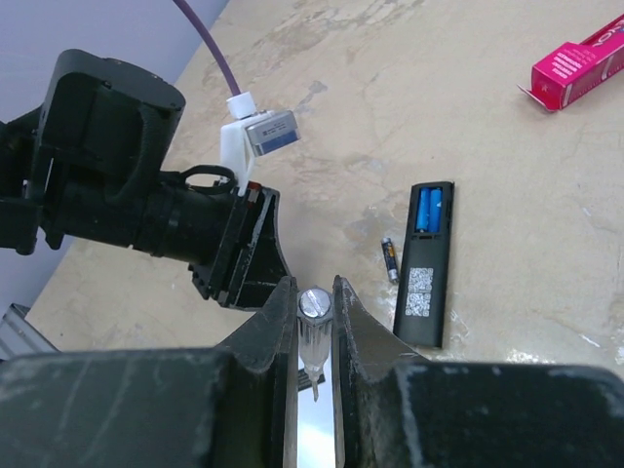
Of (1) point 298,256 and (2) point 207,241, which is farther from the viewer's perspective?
(1) point 298,256

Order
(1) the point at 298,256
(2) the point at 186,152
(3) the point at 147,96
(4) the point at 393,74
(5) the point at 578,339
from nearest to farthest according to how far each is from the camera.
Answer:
(3) the point at 147,96, (5) the point at 578,339, (1) the point at 298,256, (4) the point at 393,74, (2) the point at 186,152

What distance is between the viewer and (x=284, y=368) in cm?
7.4

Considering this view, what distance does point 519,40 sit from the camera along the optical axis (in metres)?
0.39

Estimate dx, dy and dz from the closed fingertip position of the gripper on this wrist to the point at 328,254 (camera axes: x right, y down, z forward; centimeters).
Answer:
(1.0, -0.3, 23.5)

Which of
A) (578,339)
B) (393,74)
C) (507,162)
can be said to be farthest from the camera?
(393,74)

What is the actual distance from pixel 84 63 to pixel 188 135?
419 mm

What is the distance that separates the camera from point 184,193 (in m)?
0.28

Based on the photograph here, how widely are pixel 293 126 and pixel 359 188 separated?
0.13 metres

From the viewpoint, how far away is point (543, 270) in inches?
11.30

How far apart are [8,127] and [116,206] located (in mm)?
79

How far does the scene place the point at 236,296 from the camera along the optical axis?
0.30m

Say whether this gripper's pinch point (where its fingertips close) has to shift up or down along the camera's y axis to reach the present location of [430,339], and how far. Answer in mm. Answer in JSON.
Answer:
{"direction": "down", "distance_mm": 57}

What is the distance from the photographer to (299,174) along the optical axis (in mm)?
453

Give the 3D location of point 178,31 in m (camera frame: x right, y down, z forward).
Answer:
(-0.273, -0.403, 0.735)

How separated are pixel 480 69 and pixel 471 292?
0.24 m

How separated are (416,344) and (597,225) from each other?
0.530 ft

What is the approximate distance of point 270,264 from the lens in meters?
0.32

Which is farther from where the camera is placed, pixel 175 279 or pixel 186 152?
pixel 186 152

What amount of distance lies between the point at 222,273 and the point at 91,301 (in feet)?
1.17

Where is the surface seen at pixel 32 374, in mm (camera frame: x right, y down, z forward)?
(-25, 12, 33)

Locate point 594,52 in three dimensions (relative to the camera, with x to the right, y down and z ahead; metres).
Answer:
(0.225, -0.154, 0.311)

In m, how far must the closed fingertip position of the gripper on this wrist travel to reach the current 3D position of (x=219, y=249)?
0.15

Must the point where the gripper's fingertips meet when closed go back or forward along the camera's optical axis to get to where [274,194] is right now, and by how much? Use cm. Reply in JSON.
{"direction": "forward", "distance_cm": 14.6}

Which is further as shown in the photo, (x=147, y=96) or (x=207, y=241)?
(x=207, y=241)

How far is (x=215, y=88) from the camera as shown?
0.64 m

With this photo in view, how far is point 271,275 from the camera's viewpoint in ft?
1.06
